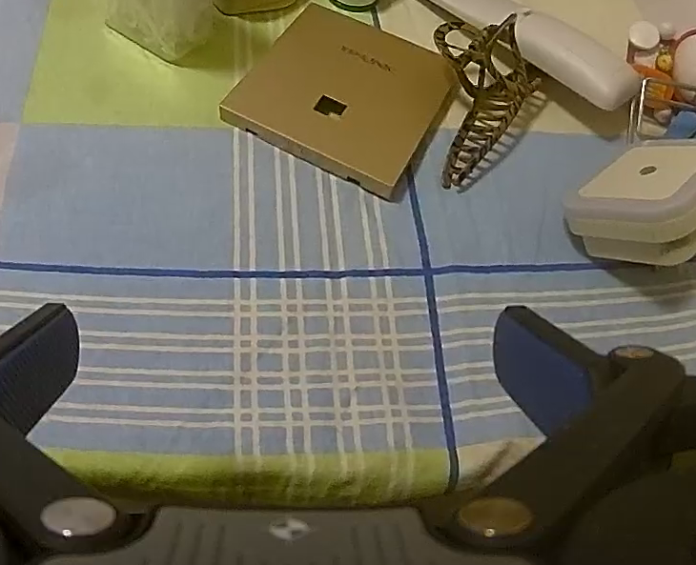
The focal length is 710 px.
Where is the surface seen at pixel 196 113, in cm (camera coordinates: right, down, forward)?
(-6.7, -7.4, 30.6)

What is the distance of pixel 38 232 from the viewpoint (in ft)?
0.864

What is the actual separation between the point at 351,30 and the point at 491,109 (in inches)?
3.11

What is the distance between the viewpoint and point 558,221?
0.304 meters

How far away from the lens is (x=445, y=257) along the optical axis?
287mm

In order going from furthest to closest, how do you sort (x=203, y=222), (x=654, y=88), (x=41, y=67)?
(x=654, y=88) > (x=41, y=67) > (x=203, y=222)

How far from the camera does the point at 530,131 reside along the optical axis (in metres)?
0.328

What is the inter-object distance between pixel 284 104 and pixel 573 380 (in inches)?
8.85

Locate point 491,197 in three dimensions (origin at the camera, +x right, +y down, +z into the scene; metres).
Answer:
(0.062, -0.036, 0.305)

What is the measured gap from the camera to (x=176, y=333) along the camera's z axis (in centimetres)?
25.5

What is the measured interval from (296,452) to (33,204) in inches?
5.65

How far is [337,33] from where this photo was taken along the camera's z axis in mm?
331

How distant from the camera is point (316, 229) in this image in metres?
0.287

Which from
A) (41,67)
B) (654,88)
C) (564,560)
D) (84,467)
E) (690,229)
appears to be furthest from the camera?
(654,88)

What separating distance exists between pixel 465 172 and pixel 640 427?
230mm

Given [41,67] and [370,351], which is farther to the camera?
[41,67]

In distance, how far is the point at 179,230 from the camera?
27.6 centimetres

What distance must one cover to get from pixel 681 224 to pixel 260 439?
16.8cm

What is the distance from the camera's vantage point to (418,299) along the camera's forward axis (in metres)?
0.277

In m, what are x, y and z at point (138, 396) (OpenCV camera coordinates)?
(-0.072, 0.042, 0.240)

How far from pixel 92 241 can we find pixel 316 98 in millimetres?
117

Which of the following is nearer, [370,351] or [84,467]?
[84,467]

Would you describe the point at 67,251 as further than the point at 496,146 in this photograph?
No
